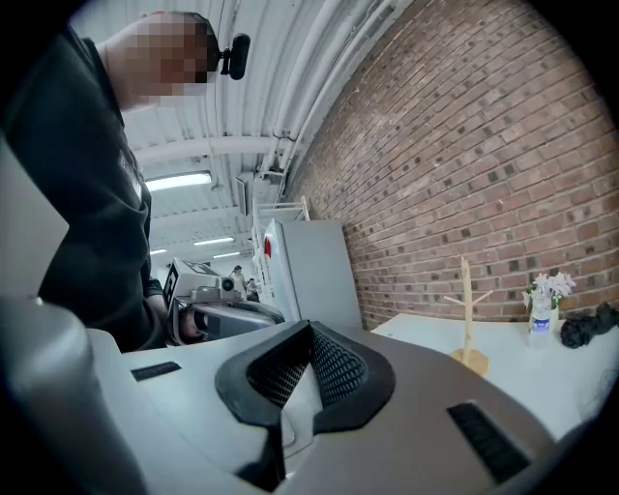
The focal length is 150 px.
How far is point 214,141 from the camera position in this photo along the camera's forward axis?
1.309 meters

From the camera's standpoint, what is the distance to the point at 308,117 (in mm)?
1076

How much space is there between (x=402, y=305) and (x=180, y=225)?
14.569ft

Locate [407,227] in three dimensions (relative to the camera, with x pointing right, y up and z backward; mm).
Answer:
(539, 122, -719)

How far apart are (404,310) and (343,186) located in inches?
40.35

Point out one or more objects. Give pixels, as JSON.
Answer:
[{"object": "mug tree", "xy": [469, 320]}]

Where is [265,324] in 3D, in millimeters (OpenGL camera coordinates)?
(-41, -69, -124)

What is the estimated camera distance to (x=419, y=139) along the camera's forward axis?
0.537 metres

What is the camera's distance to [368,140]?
0.817 m

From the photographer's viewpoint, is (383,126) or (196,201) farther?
(196,201)

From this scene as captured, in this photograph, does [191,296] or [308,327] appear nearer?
[308,327]

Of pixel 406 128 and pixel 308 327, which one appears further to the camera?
pixel 406 128

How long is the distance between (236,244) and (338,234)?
3.643 metres

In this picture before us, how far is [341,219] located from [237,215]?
2880 millimetres

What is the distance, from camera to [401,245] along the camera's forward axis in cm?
76.9

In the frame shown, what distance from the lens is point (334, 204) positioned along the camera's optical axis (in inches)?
51.37

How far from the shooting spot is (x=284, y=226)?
3.135 ft

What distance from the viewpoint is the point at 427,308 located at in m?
0.648
